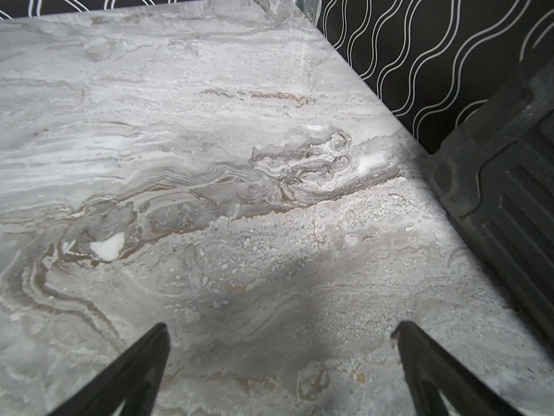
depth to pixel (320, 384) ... 141 mm
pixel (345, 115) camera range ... 256 mm
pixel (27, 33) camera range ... 273 mm
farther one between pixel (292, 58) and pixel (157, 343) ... pixel (292, 58)
